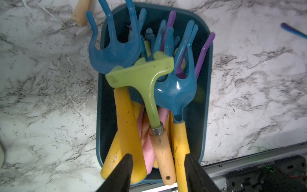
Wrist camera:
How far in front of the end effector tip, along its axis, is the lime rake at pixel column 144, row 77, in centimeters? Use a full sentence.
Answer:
The approach-axis offset between the TCP and the lime rake at pixel column 144, row 77 is 4.8 centimeters.
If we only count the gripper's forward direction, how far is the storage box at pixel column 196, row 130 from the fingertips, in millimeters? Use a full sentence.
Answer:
Counting only the direction the gripper points, the storage box at pixel column 196, row 130 is ahead of the jaw tips by 74 millimeters.
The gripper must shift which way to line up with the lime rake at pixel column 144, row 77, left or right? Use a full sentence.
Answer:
To center on the lime rake at pixel column 144, row 77, the arm must translate left.
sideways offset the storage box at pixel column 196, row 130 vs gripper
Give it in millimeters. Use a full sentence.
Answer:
The lateral move that lines the hand up with the storage box at pixel column 196, row 130 is 66 millimeters right.
